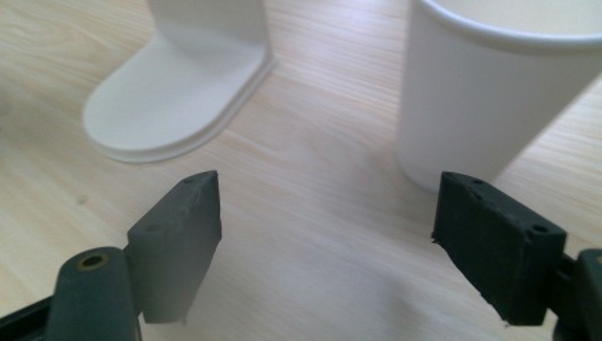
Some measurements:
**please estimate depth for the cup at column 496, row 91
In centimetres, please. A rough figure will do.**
In camera coordinates, the cup at column 496, row 91 has a depth of 10 cm.

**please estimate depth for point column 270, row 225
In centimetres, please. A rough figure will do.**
In camera coordinates, point column 270, row 225 has a depth of 15 cm.

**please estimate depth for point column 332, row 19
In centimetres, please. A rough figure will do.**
In camera coordinates, point column 332, row 19 has a depth of 27 cm.

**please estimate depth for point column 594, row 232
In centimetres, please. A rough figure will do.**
In camera coordinates, point column 594, row 232 has a depth of 14 cm.

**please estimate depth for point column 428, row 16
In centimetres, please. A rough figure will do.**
In camera coordinates, point column 428, row 16 has a depth of 10 cm.

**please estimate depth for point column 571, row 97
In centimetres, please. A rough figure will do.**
In camera coordinates, point column 571, row 97 has a depth of 10 cm.

